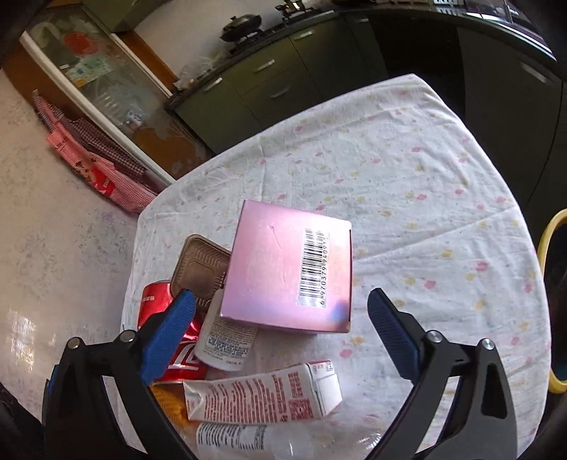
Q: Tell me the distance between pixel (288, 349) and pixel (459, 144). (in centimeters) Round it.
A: Around 27 cm, point to point.
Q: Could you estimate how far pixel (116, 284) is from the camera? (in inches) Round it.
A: The depth is 30 in.
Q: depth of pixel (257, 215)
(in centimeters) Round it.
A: Its depth is about 14 cm.
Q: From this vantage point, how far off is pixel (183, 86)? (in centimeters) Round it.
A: 116 cm.
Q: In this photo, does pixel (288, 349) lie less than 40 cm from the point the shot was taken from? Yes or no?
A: Yes.
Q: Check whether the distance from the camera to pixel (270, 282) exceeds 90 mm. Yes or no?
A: Yes.
